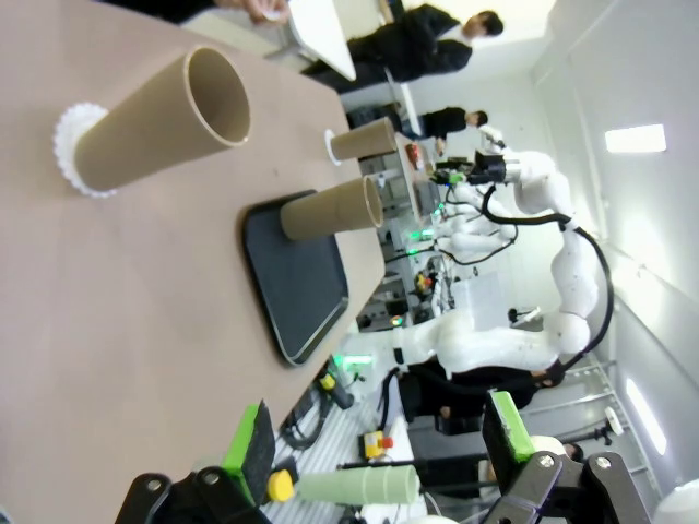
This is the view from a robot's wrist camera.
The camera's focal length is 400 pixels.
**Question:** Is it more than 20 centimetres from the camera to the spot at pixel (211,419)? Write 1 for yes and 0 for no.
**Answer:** 1

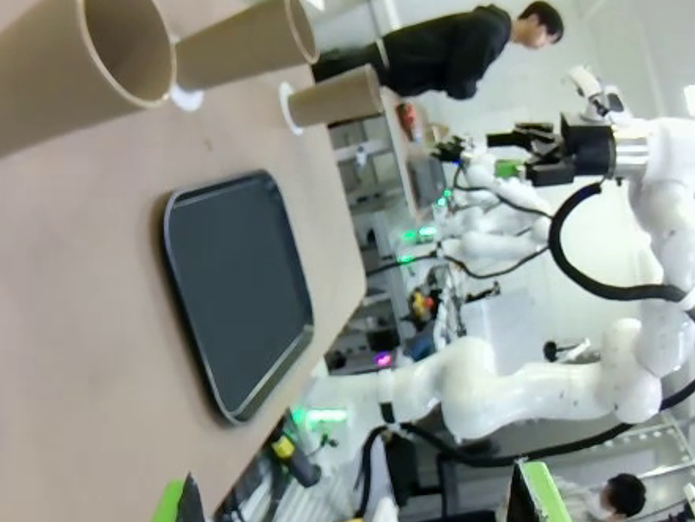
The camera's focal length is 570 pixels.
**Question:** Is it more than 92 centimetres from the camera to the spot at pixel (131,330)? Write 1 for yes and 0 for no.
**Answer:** 0

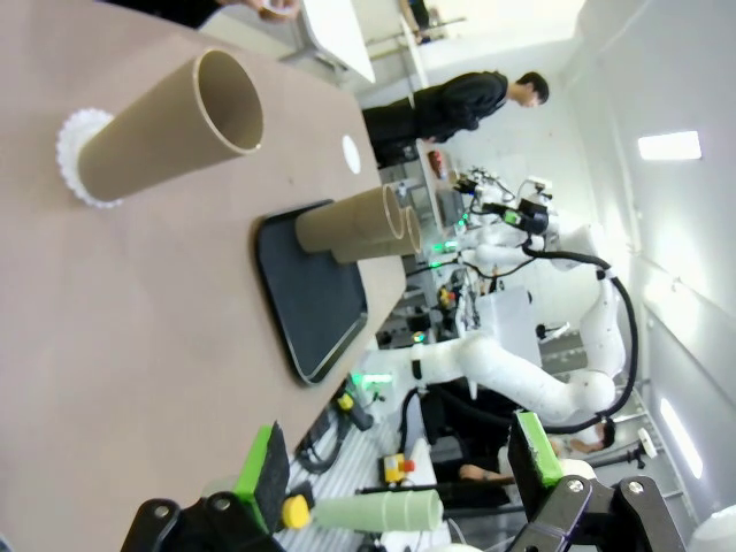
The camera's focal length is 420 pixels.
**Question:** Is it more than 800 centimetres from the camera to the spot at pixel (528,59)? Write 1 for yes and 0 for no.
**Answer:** 0

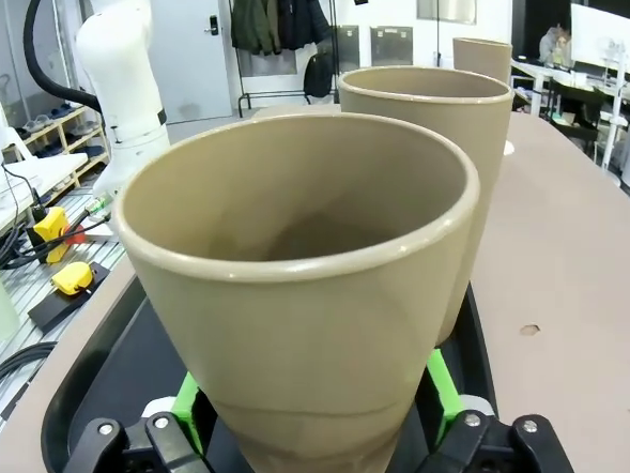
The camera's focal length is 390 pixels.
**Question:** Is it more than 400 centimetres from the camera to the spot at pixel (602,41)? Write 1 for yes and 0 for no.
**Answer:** 0

